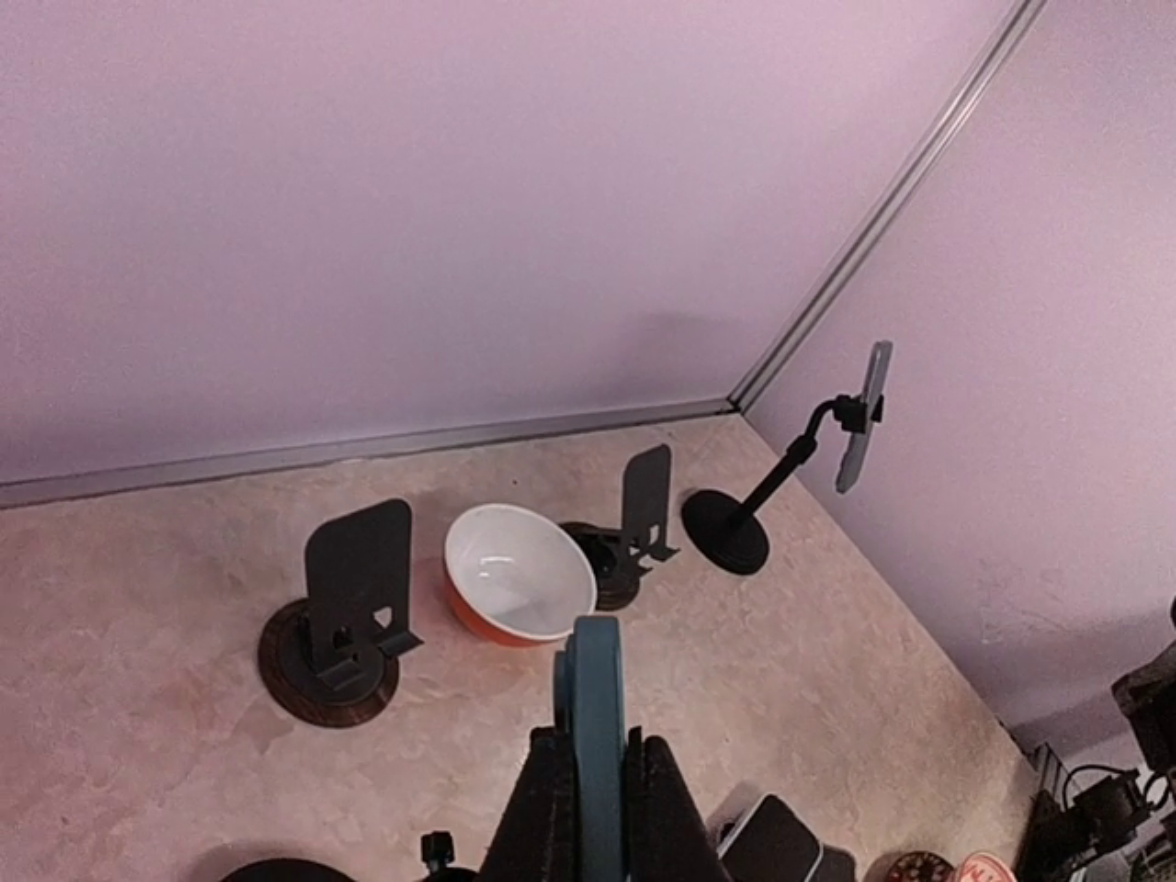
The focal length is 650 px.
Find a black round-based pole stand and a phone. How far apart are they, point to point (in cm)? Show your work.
Black round-based pole stand: pixel (737, 550), depth ≈ 68.2 cm
Phone: pixel (768, 846), depth ≈ 40.0 cm
Offset across the image ≈ 18.2 cm
Depth offset = 68.2 - 40.0 = 28.2 cm
Total distance = √(offset across the image² + depth offset²) = √(18.2² + 28.2²) = 33.6 cm
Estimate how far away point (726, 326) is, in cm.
82.1
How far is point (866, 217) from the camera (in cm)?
83.2
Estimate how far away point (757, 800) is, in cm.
43.2
